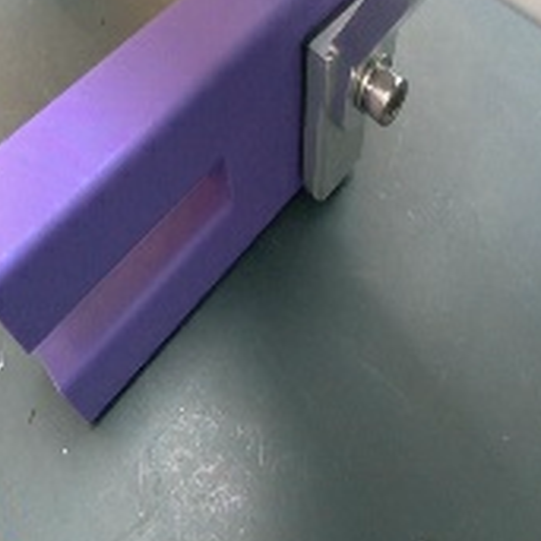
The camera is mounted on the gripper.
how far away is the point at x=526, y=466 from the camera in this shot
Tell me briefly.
Maybe 121 millimeters.

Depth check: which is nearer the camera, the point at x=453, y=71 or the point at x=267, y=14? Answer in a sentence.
The point at x=267, y=14 is in front.

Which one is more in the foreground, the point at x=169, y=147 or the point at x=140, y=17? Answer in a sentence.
The point at x=169, y=147 is closer.

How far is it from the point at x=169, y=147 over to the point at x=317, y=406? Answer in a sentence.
It's about 60 millimeters.

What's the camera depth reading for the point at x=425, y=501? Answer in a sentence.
That's 118 millimeters.

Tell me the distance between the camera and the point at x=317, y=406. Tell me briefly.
Roughly 125 millimeters.

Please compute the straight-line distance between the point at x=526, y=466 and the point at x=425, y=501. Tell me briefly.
Looks like 26 millimeters.

